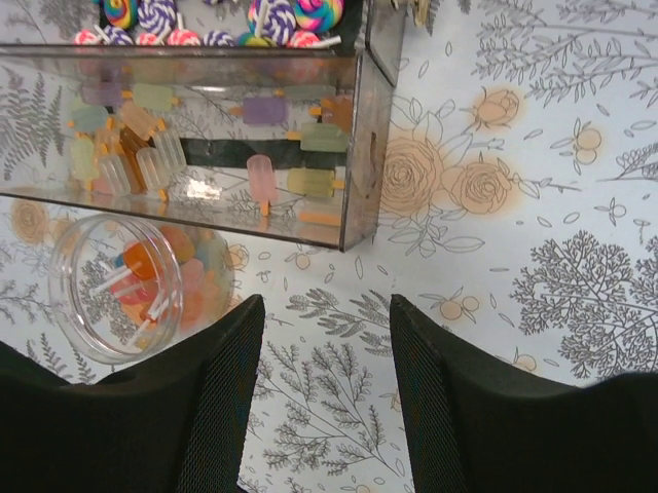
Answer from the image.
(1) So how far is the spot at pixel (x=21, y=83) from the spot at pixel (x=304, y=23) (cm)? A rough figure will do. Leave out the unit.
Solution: 23
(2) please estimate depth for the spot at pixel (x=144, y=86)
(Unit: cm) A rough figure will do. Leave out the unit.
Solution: 26
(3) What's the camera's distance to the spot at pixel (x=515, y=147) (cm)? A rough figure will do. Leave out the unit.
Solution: 20
